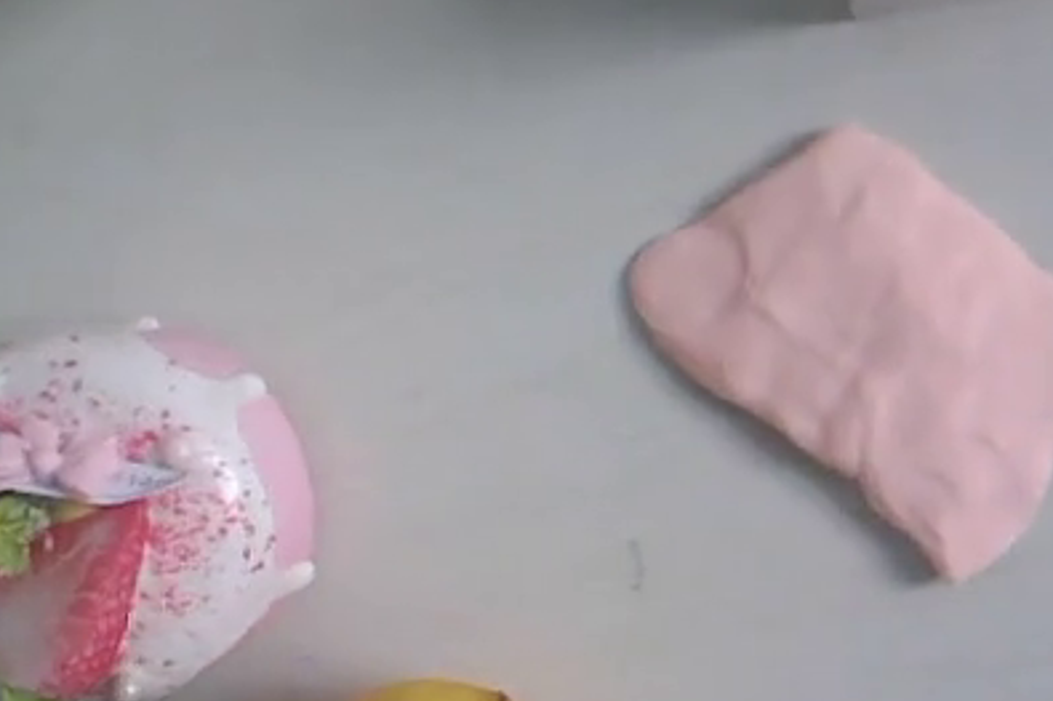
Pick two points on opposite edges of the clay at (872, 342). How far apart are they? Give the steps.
Real size: about 4.9 cm
Opposite edges: (794, 441), (976, 211)
Size in the image = sqrt((976 - 794)^2 + (441 - 211)^2) = 293 px
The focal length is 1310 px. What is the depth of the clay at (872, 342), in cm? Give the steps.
Distance from the camera = focal length * real size / size in the image = 1310 * 4.9 / 293 = 21.9 cm
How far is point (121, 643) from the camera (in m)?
0.223
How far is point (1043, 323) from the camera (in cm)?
22.5
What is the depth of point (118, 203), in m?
0.256
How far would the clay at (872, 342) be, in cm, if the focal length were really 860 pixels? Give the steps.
Distance from the camera = focal length * real size / size in the image = 860 * 4.9 / 293 = 14.4 cm
